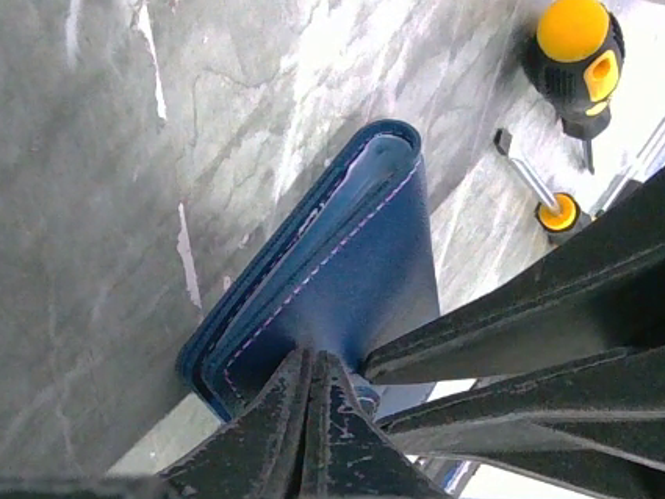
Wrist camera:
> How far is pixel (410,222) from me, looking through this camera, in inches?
Somewhere near 6.6 in.
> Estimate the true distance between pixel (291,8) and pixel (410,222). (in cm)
It's about 6.4 cm.
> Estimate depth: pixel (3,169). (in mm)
It's roughly 88 mm from the lens.
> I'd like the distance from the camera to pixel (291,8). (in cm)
Maybe 12.4 cm.
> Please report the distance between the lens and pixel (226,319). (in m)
Around 0.136 m.
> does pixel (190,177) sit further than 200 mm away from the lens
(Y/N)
N
